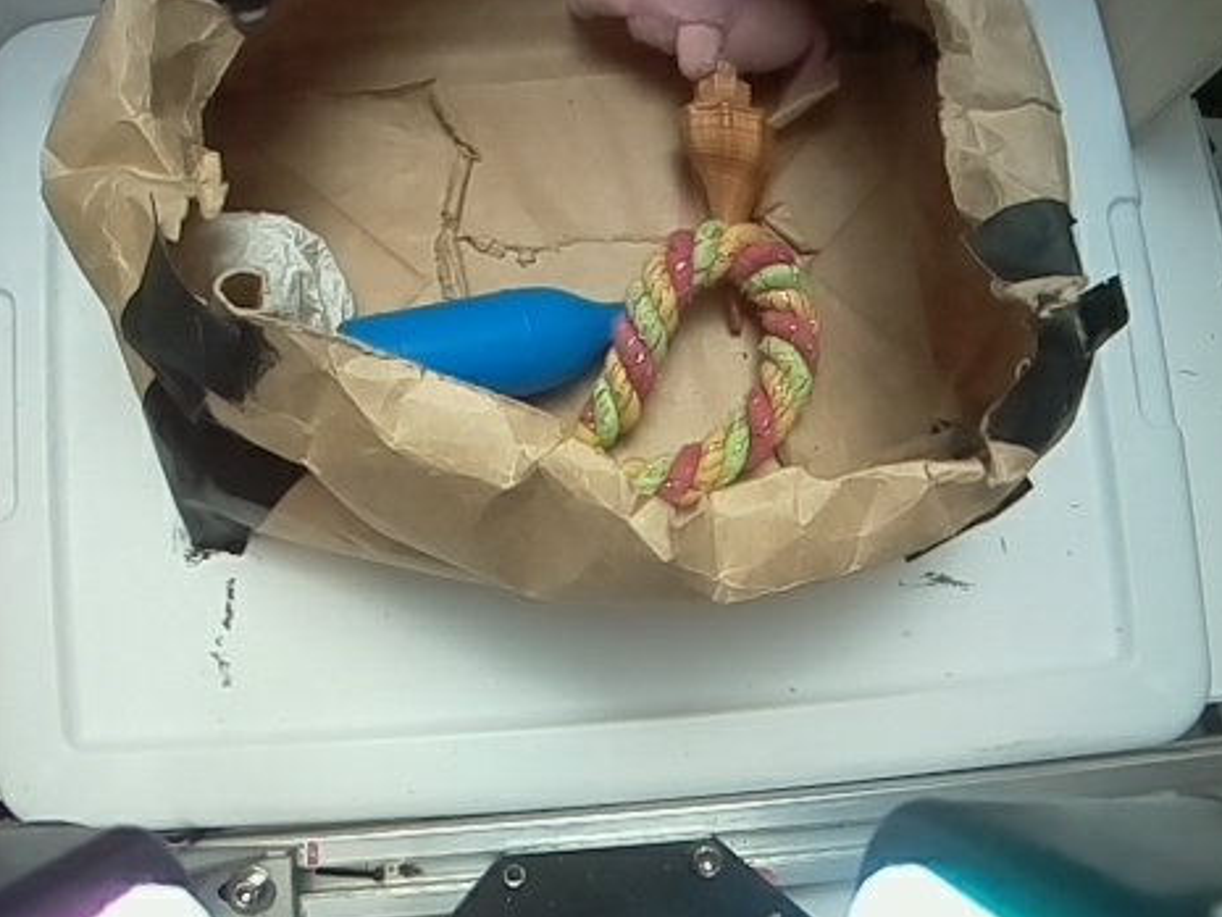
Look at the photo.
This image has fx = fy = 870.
the orange shell at pixel (726, 156) maximum length (mm): 47
measured depth of the brown paper bag at pixel (463, 474) (mm): 185
depth of the orange shell at pixel (726, 156) (mm): 270
the orange shell at pixel (726, 156) width across (mm): 27
